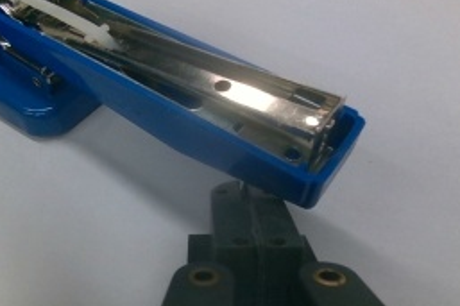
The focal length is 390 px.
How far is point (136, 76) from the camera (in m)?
0.102
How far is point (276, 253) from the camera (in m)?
0.072
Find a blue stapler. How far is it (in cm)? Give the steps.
Location: (34, 47)
Edge pixels: (61, 133), (114, 5)
Size in the image = √((114 − 61)² + (133 − 5)²) = 139 px
Actual size ≈ 4.4 cm
Depth = focal length × actual size ÷ size in the image = 390 × 4.4 ÷ 139 = 12.3 cm
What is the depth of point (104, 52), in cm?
10.6
